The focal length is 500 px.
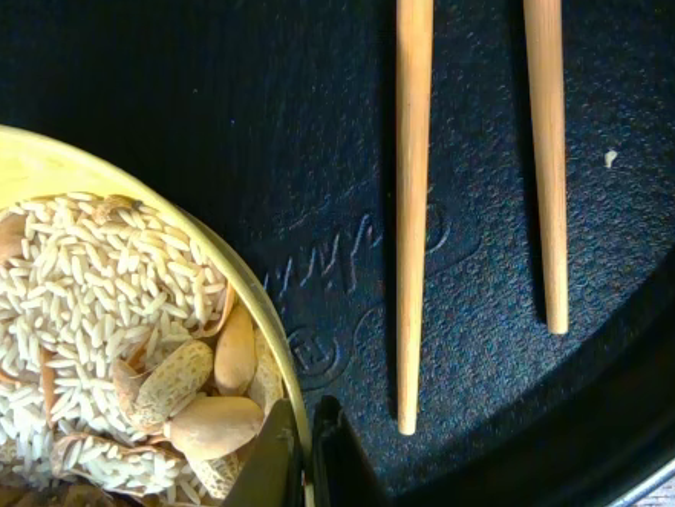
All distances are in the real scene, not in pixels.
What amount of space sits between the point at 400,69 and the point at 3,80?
0.096 m

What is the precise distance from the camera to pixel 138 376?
0.109 metres

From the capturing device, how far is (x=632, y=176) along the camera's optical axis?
115mm

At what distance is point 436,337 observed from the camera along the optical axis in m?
0.123

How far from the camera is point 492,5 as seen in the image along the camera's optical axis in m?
0.110

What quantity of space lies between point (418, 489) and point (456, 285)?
2.14 inches

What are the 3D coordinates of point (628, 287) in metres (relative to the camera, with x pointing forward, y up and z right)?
(0.119, -0.008, 0.068)

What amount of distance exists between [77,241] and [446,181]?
0.086 meters

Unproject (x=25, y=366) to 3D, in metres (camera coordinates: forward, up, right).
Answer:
(0.111, -0.026, -0.072)

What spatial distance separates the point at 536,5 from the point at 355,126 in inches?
1.80

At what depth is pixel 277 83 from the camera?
11.5 cm

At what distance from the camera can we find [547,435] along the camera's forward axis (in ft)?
0.403

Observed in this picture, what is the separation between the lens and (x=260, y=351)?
112 millimetres

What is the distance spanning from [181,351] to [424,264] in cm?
6.0

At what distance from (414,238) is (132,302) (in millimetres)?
66

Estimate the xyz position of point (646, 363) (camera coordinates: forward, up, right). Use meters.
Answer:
(0.117, -0.025, 0.071)

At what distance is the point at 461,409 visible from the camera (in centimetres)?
12.6

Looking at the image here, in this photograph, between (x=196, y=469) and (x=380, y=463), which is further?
(x=380, y=463)

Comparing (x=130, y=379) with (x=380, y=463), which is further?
(x=380, y=463)

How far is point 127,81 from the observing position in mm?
116
